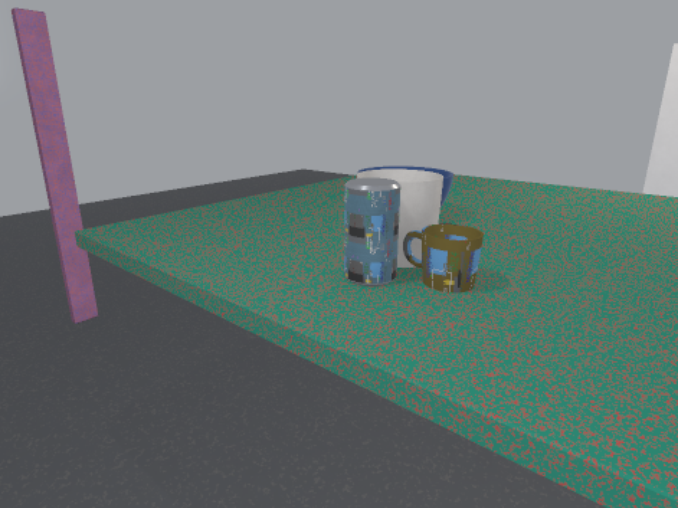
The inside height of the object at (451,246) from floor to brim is 61 millimetres.
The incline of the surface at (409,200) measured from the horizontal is 88°.
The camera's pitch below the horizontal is 19°.
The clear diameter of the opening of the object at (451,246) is 65 millimetres.
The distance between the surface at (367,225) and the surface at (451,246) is 96 millimetres.
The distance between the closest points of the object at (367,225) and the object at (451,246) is 12 millimetres.
